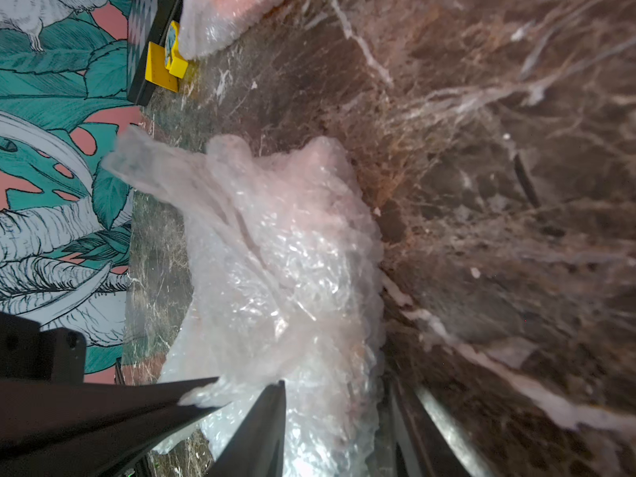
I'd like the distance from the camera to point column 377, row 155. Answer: 11.9 cm
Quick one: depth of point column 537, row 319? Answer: 7.4 cm
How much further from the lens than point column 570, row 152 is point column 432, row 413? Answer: 2.4 cm
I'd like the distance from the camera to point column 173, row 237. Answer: 33.8 cm
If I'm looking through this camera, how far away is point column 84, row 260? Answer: 57.0 cm
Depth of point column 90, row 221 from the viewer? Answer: 56.8 cm
